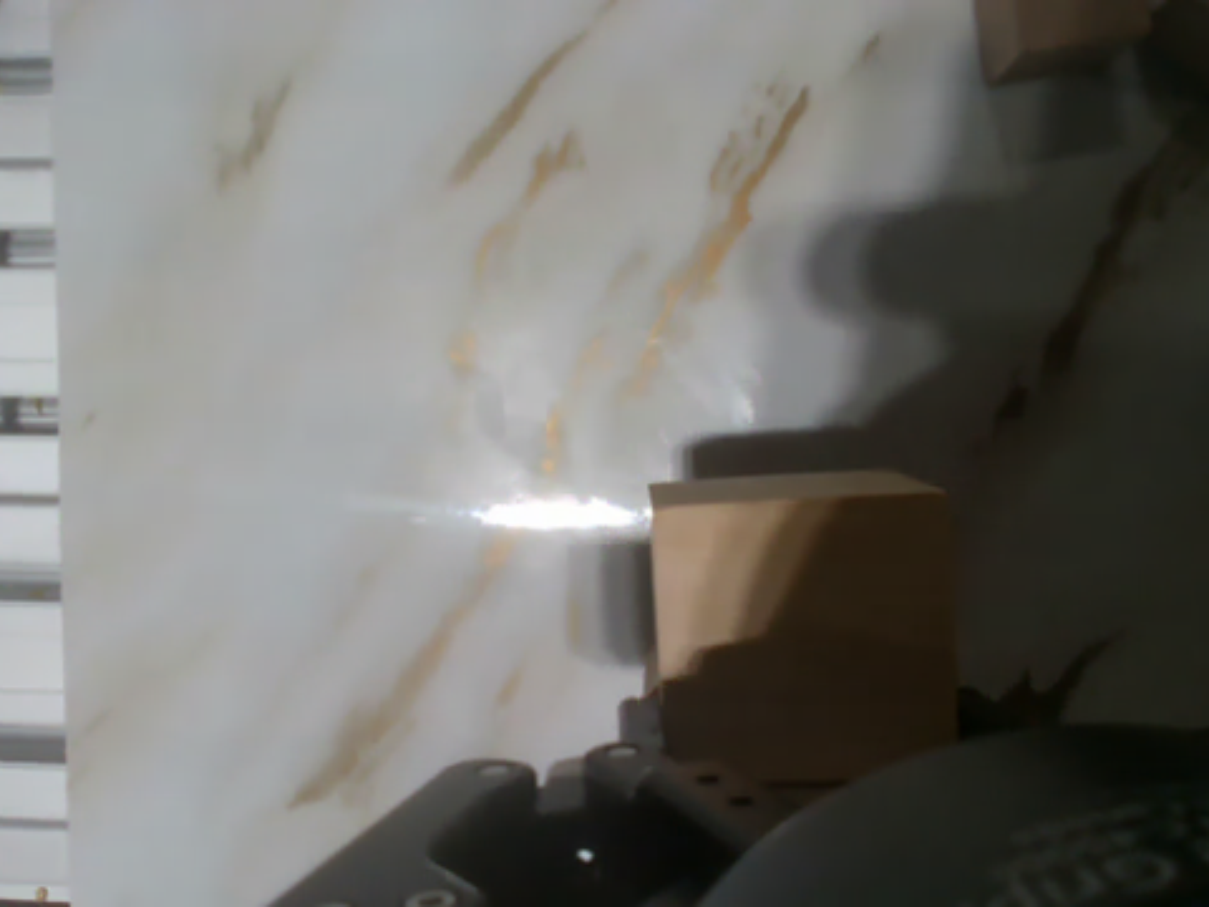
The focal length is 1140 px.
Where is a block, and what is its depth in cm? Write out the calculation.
Location: (1049, 46)
Opposite edges: (981, 41), (1134, 41)
Size in the image = 1134 − 981 = 153 px
Physical size ≈ 3.4 cm
Distance = focal length × physical size / size in the image = 1140 × 3.4 / 153 = 25.3 cm
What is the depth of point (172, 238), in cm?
30.1
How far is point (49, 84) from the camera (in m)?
0.302
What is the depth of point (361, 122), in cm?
29.6
